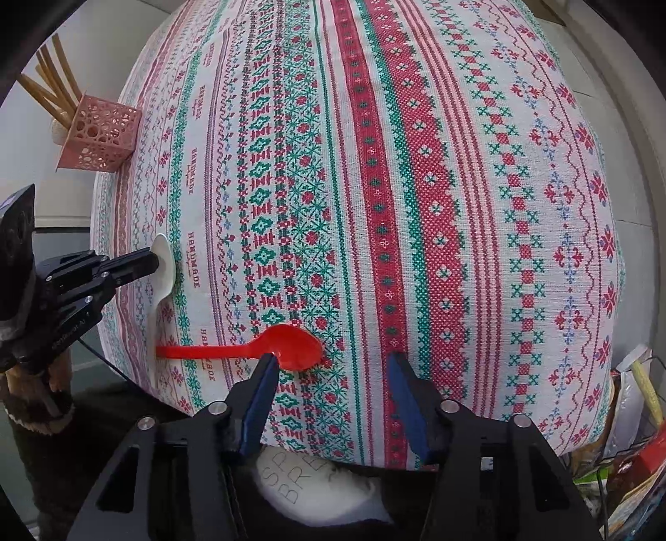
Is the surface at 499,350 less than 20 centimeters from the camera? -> Yes.
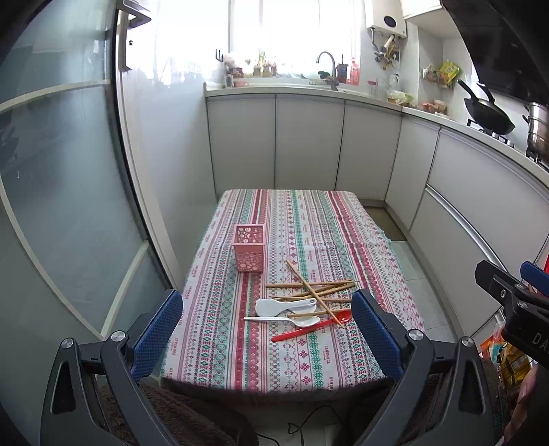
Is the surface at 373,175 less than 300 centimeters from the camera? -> Yes.
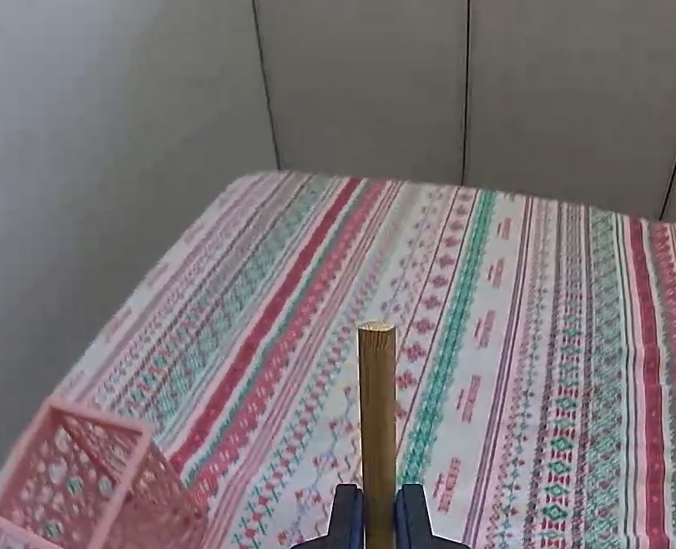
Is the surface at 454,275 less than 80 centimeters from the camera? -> Yes.
